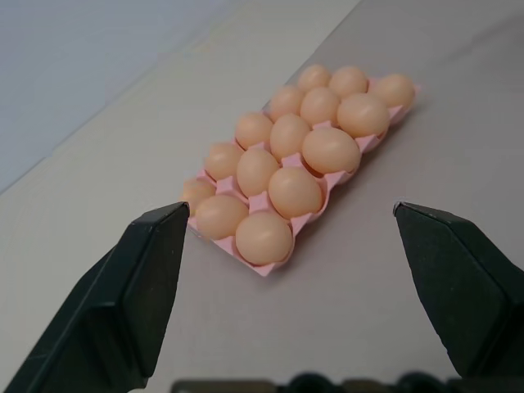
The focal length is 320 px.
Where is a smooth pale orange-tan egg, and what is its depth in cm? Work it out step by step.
Position in the image: (264, 237)
Edges: (235, 244), (291, 232)
Span in the image = sqrt((291 - 235)^2 + (244 - 232)^2) = 57 px
Physical span ≈ 4.2 cm
Depth = focal length * physical span / span in the image = 320 * 4.2 / 57 = 23.6 cm
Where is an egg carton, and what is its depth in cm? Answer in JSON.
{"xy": [226, 186], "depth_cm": 28.4}
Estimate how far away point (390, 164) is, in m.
0.28
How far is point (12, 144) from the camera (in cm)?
52.3
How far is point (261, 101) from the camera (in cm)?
42.1
